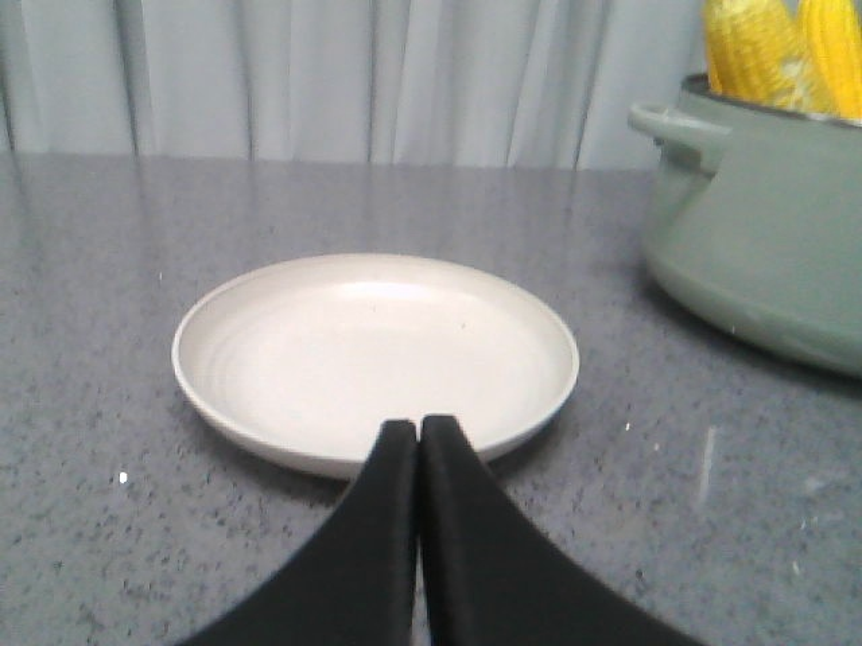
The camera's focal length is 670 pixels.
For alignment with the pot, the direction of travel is right.
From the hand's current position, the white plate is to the left.
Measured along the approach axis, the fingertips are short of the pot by 236 mm.
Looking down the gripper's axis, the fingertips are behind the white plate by 218 mm.
